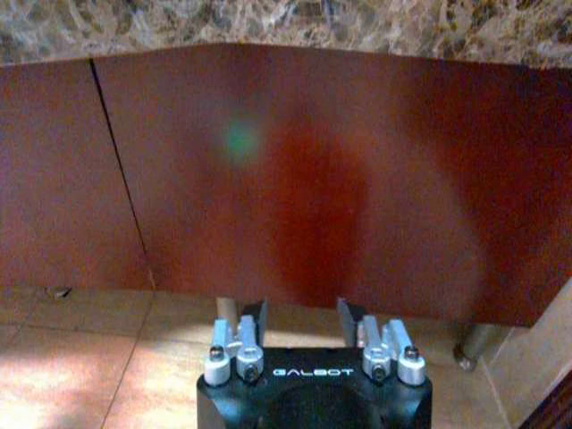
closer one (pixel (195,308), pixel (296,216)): pixel (296,216)
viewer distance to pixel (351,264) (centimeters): 51.2
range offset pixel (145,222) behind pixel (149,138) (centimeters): 7.7
